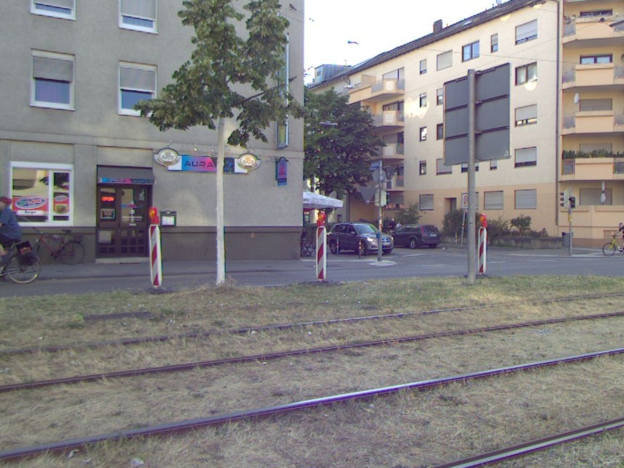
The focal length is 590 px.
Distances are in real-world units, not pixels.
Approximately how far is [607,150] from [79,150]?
29412 millimetres

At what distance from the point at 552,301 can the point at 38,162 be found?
15532mm

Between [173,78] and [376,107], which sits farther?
[376,107]

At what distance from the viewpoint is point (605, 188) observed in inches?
1424

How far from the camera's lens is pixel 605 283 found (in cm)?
1153

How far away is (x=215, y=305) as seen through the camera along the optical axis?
8.70 metres

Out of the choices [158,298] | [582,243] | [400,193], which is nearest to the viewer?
[158,298]

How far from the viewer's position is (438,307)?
8.73 m

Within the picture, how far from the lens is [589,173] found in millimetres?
34449

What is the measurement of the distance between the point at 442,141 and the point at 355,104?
1471 inches

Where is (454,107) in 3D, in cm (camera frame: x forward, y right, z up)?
(1238, 309, 262)

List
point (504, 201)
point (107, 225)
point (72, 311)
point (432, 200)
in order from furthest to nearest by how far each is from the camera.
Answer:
point (432, 200)
point (504, 201)
point (107, 225)
point (72, 311)

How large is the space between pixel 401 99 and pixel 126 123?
3561 cm

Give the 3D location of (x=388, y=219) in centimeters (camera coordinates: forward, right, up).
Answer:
(4444, 589, 111)

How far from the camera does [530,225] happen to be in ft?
127

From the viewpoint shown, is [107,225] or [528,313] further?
[107,225]

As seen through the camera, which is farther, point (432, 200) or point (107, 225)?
point (432, 200)

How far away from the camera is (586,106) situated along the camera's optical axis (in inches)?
1348

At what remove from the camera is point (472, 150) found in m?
11.9

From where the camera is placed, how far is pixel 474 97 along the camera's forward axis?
11788 millimetres

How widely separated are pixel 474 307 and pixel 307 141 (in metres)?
40.4

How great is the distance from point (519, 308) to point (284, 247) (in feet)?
46.7

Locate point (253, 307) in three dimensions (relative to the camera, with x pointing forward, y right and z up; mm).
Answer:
(8745, -844, -1032)
